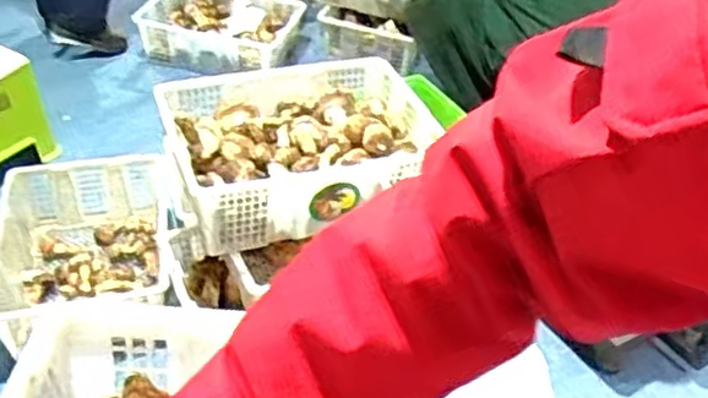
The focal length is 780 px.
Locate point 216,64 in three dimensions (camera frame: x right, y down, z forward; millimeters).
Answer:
(-390, -382, 2225)

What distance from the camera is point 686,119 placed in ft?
0.89

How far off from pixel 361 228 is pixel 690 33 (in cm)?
18.4

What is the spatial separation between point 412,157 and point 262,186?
0.864ft

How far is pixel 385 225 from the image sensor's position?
0.39 meters

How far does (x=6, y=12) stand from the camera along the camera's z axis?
7.425 feet

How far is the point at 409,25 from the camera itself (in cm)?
198.1

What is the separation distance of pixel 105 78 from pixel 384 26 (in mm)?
784

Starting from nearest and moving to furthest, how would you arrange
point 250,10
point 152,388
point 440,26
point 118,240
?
1. point 152,388
2. point 118,240
3. point 440,26
4. point 250,10

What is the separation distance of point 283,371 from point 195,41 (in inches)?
73.42

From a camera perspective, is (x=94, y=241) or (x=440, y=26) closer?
(x=94, y=241)

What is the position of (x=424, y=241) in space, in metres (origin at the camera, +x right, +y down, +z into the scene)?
(0.034, 0.020, 0.373)

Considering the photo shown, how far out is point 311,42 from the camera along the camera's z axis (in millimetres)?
2300

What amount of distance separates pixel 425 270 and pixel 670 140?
135 millimetres

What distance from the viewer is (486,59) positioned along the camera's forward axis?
6.119 feet

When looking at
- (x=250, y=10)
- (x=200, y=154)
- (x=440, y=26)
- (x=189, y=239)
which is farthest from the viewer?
(x=250, y=10)

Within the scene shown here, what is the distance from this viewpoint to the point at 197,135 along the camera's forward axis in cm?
136.6

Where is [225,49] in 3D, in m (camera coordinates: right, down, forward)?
(-0.359, -0.420, 2.201)

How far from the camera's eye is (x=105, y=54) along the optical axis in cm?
216.0

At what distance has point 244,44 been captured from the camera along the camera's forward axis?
6.840 ft

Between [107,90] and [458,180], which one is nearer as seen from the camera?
[458,180]

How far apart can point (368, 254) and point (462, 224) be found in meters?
0.05

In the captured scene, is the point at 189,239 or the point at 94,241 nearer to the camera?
the point at 189,239
